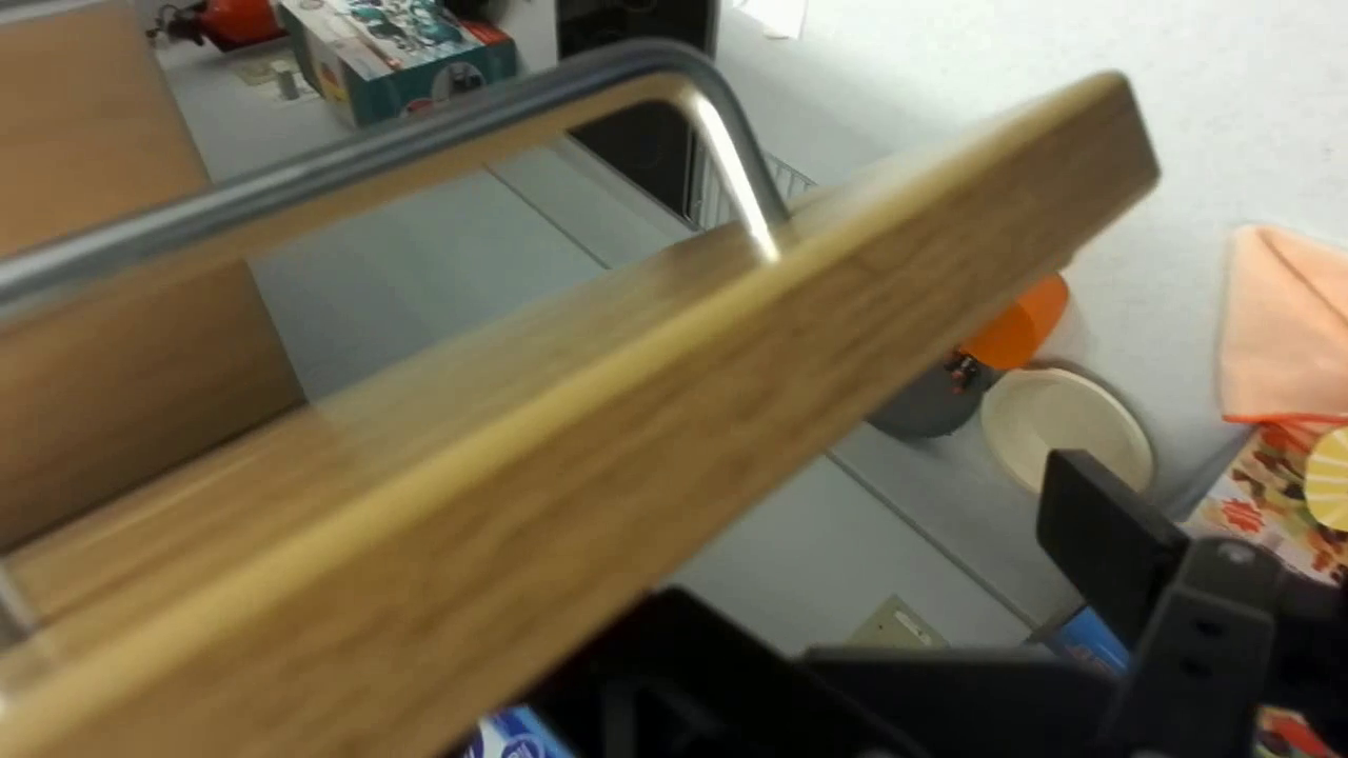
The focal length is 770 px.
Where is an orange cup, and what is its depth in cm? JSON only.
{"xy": [1004, 345], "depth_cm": 66.0}
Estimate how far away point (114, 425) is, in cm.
40.1
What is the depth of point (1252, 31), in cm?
49.4
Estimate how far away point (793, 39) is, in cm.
77.4
